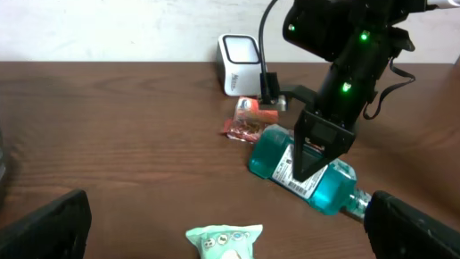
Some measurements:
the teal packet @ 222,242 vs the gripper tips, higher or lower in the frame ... lower
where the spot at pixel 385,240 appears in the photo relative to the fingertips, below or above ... below
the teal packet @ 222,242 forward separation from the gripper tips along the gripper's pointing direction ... 5.4 in
